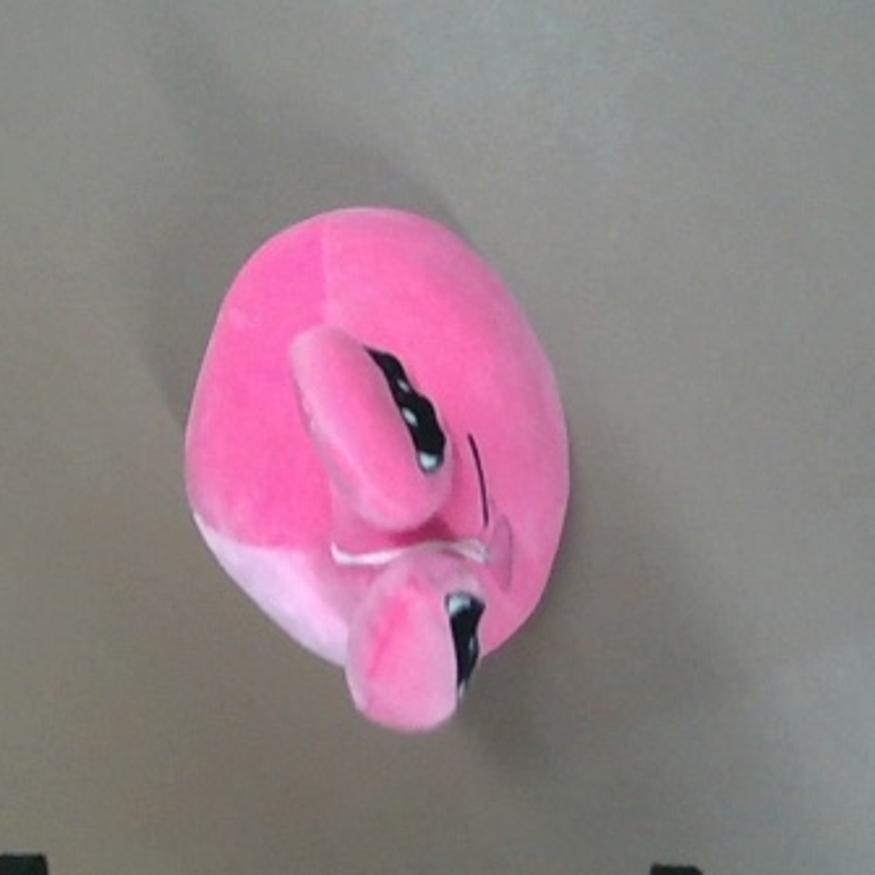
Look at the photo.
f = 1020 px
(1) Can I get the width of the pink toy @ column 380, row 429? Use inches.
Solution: 6.4 inches
